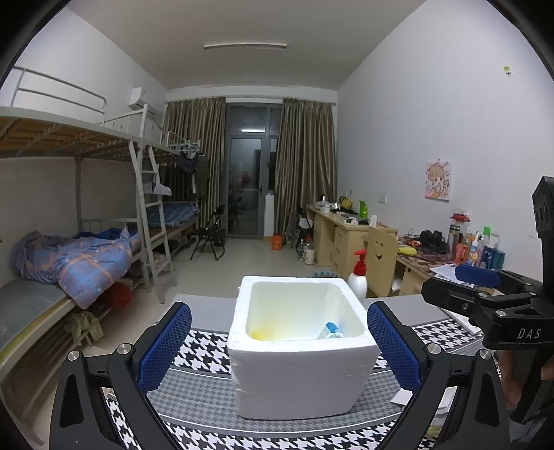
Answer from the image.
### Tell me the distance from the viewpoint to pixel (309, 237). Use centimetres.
324.3

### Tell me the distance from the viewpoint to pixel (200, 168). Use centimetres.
326.8

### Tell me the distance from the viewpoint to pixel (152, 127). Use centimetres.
300.7

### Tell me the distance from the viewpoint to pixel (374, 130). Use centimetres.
224.0

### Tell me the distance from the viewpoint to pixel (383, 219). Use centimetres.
220.6

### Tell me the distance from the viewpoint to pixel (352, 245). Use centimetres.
186.4

